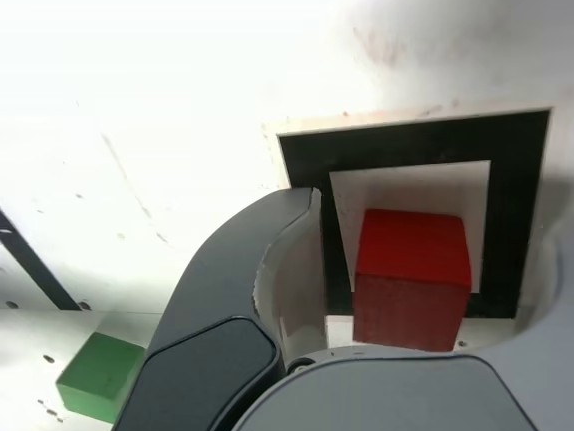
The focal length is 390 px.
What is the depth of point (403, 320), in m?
0.145
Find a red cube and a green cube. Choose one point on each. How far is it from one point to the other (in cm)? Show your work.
Red cube: at (413, 262), depth ~ 14.1 cm
Green cube: at (95, 383), depth ~ 25.0 cm
Difference across the image ~ 19.8 cm
Depth difference = 25.0 - 14.1 = 10.9 cm
Distance = sqrt(difference across the image**2 + depth difference**2) = sqrt(19.8**2 + 10.9**2) = 22.6 cm
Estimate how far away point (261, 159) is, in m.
0.163
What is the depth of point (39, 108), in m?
0.168
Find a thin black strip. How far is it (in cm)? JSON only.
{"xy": [15, 243], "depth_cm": 23.0}
